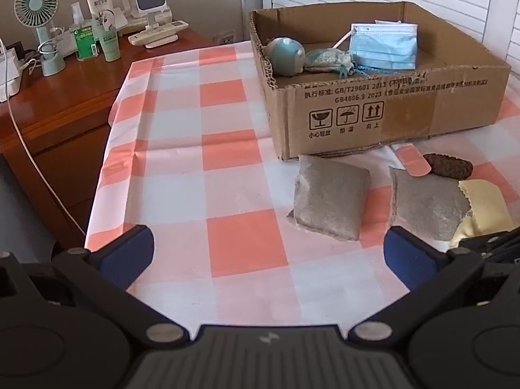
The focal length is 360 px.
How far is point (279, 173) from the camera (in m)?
0.318
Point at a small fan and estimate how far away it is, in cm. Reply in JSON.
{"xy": [36, 3], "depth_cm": 59.0}
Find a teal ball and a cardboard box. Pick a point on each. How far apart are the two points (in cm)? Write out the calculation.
Teal ball: pixel (284, 52), depth ≈ 39.5 cm
Cardboard box: pixel (321, 114), depth ≈ 29.8 cm
Difference in the image plane ≈ 8.4 cm
Depth difference = 39.5 − 29.8 = 9.7 cm
Total distance = √(difference in the image plane² + depth difference²) = √(8.4² + 9.7²) = 12.8 cm
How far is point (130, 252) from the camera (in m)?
0.114
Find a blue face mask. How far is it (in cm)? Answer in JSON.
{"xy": [380, 45], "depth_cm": 41.9}
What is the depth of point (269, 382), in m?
0.046
